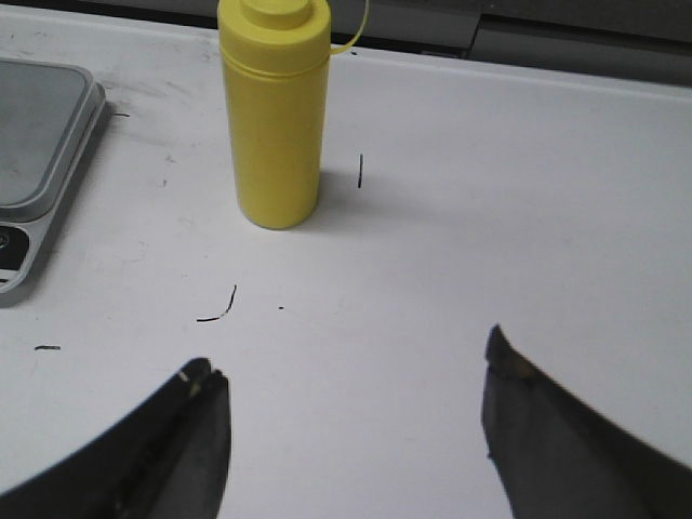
Q1. What is the distance between the camera and the point at (50,245)? Measure in cm. Answer in a sentence.
A1. The camera is 37.8 cm from the point at (50,245).

Q2. What is the distance between the camera and the point at (559,35)? Measure in cm. Answer in a sentence.
A2. The camera is 52.3 cm from the point at (559,35).

Q3. What is the distance between the camera and the point at (117,398)? Measure in cm. Answer in a sentence.
A3. The camera is 32.6 cm from the point at (117,398).

Q4. What is the distance between the camera and the point at (34,423)? Measure in cm. Answer in a sentence.
A4. The camera is 31.3 cm from the point at (34,423).

Q5. What is the distance between the camera and the point at (278,418)? Measure in cm. Answer in a sentence.
A5. The camera is 32.8 cm from the point at (278,418).

Q6. What is the distance between the camera and the point at (514,361)? Measure in cm. Answer in a sentence.
A6. The camera is 10.3 cm from the point at (514,361).

Q7. i need the depth for the point at (557,341)
Measure in cm. Tell me briefly.
A7. Approximately 37.5 cm.

